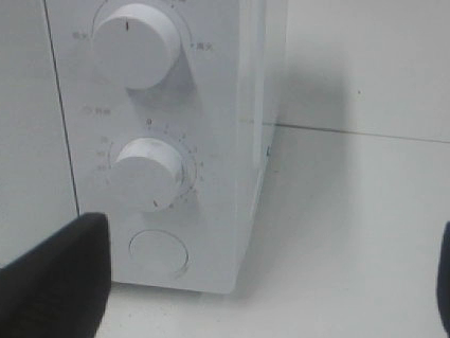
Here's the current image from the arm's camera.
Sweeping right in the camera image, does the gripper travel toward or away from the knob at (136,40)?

away from

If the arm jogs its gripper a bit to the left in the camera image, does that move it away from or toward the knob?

toward

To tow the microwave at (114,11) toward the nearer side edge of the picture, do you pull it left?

yes

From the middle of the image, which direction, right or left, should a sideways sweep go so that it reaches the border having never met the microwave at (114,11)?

right

